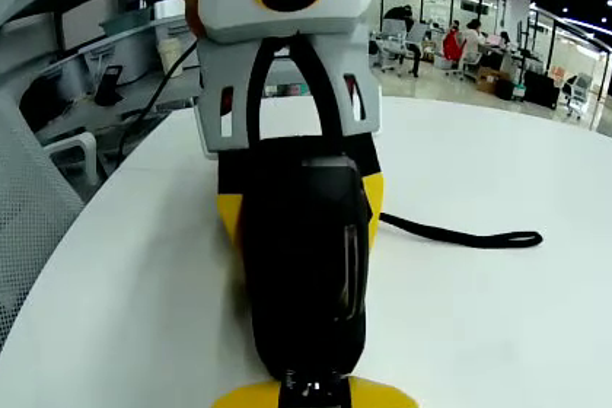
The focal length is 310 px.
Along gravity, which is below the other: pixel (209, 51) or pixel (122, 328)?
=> Pixel (122, 328)
